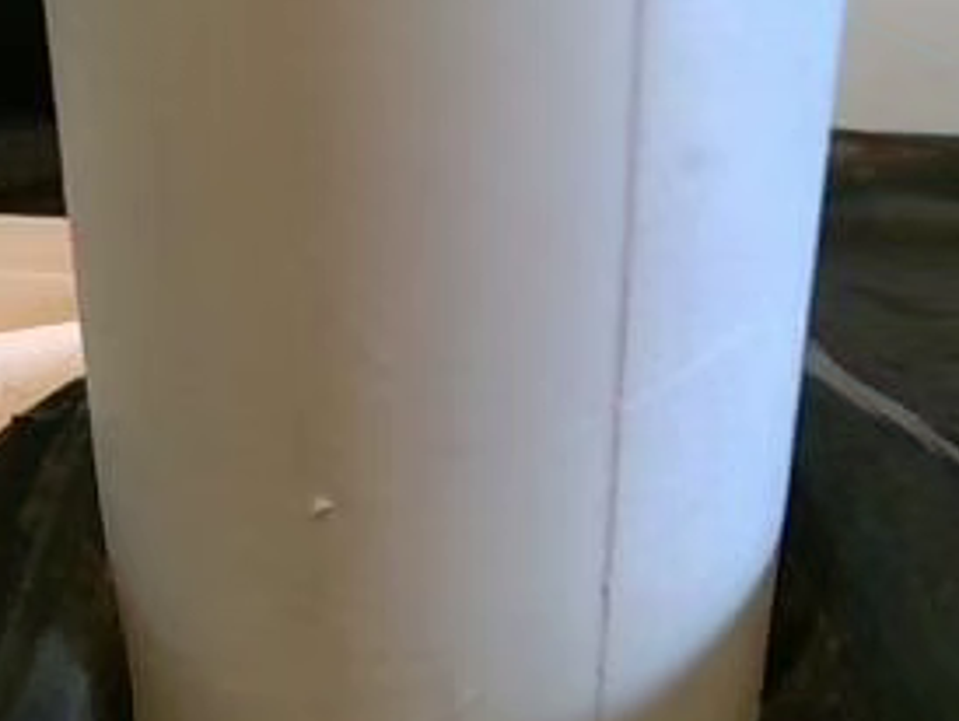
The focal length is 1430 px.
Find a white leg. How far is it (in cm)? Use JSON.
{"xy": [432, 229], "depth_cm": 5.7}
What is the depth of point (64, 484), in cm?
7.4
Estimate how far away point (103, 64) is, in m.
0.06
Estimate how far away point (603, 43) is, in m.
0.06
